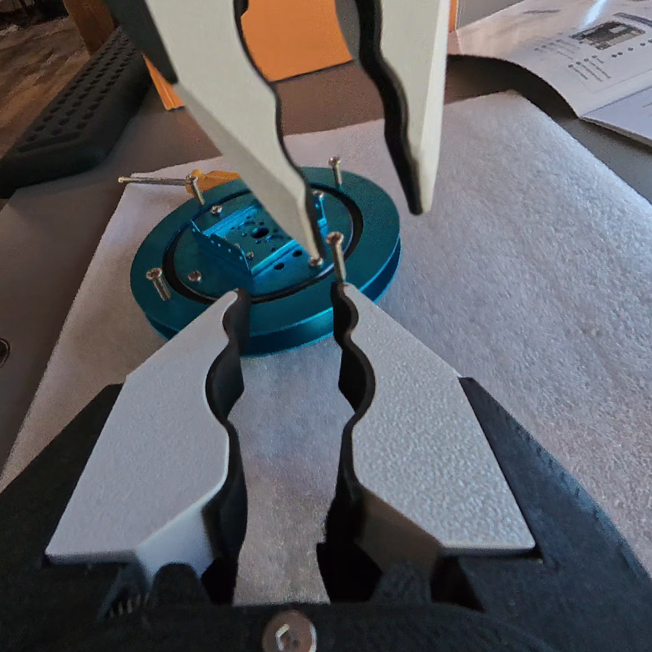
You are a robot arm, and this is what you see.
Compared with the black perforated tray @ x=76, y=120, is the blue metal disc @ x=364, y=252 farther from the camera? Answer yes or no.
No.
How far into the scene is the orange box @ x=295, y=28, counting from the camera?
I'd estimate 398 millimeters.
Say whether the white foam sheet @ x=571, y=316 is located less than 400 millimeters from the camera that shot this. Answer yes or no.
Yes.
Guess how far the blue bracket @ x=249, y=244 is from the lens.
The blue bracket @ x=249, y=244 sits about 192 millimeters away.
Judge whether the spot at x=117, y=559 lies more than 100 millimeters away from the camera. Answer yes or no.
No.
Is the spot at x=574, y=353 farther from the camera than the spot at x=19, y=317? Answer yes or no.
No.
